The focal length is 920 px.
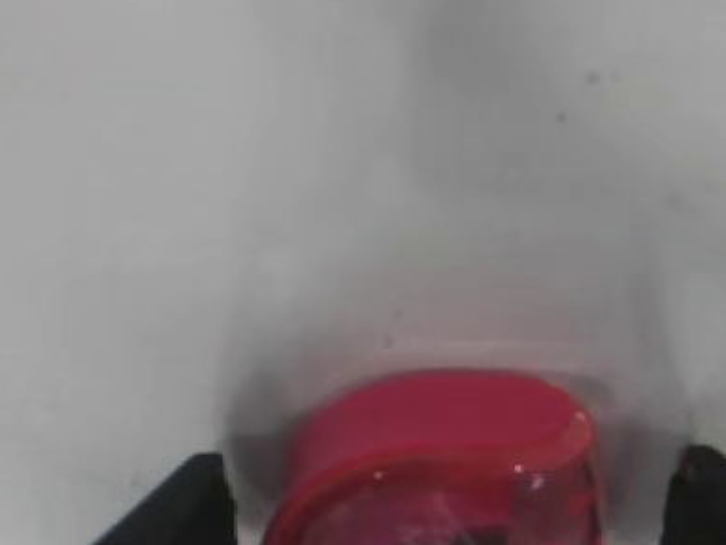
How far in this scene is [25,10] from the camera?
0.105m

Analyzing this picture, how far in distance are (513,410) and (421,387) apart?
12 mm

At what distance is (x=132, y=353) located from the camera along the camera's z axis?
120mm

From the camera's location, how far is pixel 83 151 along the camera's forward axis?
0.110 meters

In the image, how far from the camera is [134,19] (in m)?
0.104

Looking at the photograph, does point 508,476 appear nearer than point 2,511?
Yes

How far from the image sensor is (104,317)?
4.66 inches

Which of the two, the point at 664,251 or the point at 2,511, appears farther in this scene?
the point at 2,511

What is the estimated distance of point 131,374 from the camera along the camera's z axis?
0.397ft

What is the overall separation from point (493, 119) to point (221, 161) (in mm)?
32

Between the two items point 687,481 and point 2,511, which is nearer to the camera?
point 687,481

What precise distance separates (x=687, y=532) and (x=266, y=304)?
57mm

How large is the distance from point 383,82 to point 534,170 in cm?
2.0

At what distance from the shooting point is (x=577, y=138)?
103 millimetres

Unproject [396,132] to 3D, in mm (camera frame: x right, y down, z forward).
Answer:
(4, -16, 105)

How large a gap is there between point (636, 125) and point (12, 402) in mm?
85

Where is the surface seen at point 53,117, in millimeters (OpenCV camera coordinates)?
(-35, -17, 109)

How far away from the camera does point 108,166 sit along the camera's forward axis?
0.111 meters

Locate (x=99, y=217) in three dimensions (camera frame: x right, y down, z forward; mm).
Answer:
(-31, -6, 113)

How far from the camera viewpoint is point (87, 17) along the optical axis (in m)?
0.104

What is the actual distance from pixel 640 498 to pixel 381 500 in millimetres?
38
